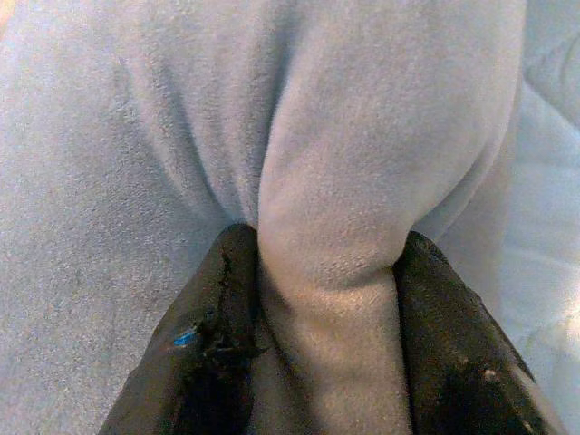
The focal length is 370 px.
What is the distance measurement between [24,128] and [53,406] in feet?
0.24

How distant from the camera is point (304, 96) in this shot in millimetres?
68

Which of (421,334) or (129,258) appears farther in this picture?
(129,258)

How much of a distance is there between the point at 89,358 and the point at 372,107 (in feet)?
0.29

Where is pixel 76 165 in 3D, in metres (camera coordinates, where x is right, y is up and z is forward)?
(-0.055, 0.013, 0.094)

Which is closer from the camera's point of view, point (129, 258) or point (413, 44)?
point (413, 44)

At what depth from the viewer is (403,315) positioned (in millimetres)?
73

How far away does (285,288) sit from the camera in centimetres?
7.9

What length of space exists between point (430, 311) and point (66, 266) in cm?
8.8

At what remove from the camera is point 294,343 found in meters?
0.08

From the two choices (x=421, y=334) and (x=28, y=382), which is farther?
(x=28, y=382)

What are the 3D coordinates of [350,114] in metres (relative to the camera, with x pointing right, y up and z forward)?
(0.011, 0.018, 0.066)

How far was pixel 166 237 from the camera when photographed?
9.8 centimetres

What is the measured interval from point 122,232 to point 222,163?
0.111ft

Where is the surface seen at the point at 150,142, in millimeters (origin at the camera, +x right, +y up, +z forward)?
(-34, 18, 90)

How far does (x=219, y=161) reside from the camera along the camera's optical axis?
0.09 metres

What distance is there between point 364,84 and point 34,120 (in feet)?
0.30

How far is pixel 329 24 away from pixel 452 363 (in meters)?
0.06

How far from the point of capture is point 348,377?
0.07 meters

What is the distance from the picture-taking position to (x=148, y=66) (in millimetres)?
84

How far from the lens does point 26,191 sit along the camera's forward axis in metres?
0.10
